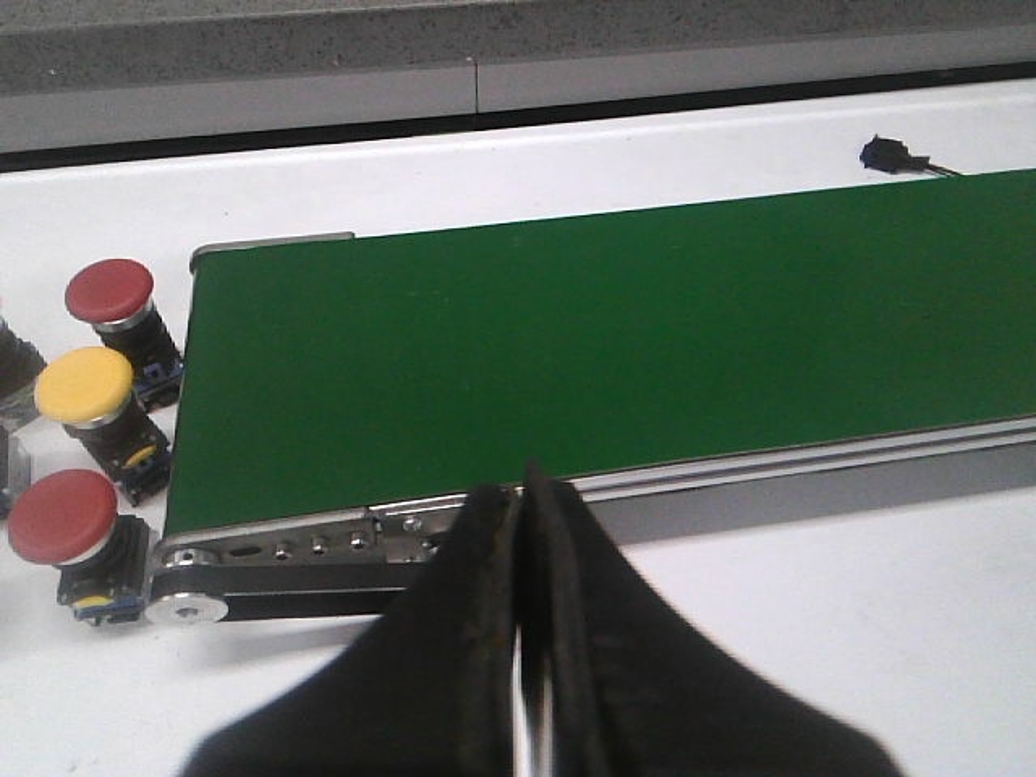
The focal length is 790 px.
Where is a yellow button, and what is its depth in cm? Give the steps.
Location: (84, 387)
Endpoints: (36, 385), (130, 385)
Span in pixels = 130 - 36 = 94 px
Real span ≈ 3.7 cm
Distance from the camera = focal length · real span / span in pixels = 790 · 3.7 / 94 = 31.1 cm
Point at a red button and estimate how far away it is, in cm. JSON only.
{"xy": [62, 517], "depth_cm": 29.7}
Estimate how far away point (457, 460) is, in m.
0.321
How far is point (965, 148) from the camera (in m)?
0.559
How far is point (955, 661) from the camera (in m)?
0.342
